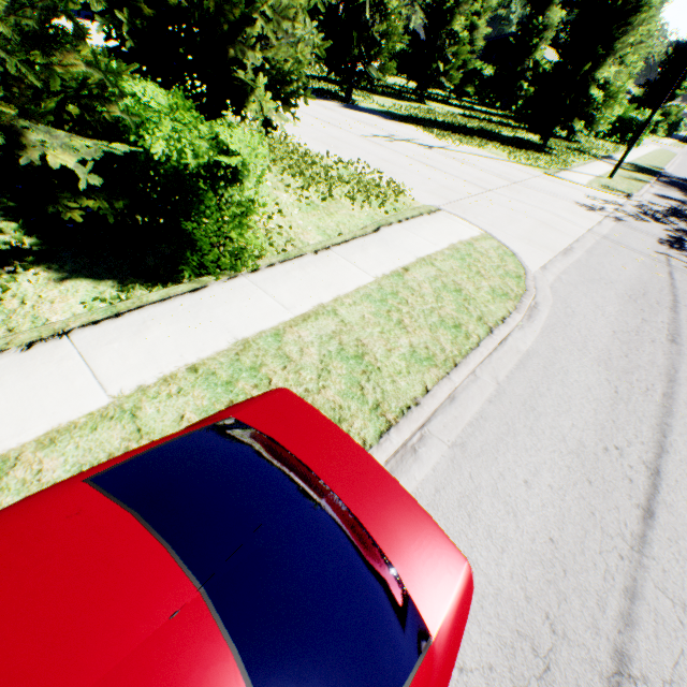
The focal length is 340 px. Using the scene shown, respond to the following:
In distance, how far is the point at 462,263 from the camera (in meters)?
6.75

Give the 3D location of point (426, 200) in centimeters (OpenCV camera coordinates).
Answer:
(231, -398, 954)

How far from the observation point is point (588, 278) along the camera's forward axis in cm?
761

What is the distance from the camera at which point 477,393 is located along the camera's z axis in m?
4.33

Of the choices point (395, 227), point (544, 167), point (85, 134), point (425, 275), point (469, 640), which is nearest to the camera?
point (469, 640)

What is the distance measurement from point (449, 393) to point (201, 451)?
3161mm

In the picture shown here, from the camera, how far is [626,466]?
12.8ft

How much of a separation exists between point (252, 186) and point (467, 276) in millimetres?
4114

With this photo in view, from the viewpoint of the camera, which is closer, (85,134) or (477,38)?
(85,134)

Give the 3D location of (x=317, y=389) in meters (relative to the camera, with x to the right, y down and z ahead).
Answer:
(-0.29, 0.50, 3.74)

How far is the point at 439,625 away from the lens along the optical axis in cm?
153

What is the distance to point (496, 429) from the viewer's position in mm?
3949

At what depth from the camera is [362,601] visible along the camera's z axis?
1.41 meters

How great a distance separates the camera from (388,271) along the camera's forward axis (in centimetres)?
598

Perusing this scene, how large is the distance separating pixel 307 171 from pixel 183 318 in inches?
270

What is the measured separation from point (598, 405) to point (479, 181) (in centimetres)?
1010

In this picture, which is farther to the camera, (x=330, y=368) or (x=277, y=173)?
(x=277, y=173)

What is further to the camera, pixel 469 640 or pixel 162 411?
pixel 162 411

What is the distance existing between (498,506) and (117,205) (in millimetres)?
5361

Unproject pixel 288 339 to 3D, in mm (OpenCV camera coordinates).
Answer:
(-680, -46, 4223)

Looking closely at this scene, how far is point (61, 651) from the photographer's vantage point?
934mm

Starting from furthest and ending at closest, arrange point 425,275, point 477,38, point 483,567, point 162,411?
point 477,38 > point 425,275 > point 162,411 > point 483,567

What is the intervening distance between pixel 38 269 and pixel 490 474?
598 cm
